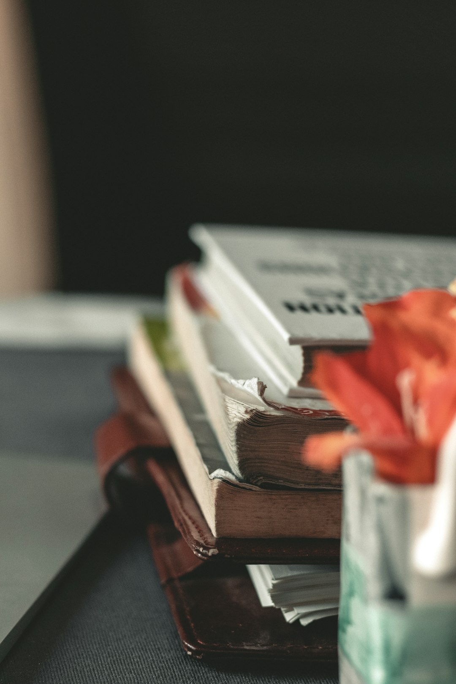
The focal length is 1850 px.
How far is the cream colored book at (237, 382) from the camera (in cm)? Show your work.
Opposite edges: (166, 309), (341, 484)
Physical size ~ 12.0 cm
Size in pixels = sqrt((341 - 166)**2 + (484 - 309)**2) = 247 px
Distance from the camera = focal length * physical size / size in pixels = 1850 * 12.0 / 247 = 89.9 cm
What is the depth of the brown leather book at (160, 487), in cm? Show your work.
Opposite edges: (95, 453), (336, 651)
Physical size ~ 15.6 cm
Size in pixels = sqrt((336 - 95)**2 + (651 - 453)**2) = 312 px
Distance from the camera = focal length * physical size / size in pixels = 1850 * 15.6 / 312 = 92.5 cm
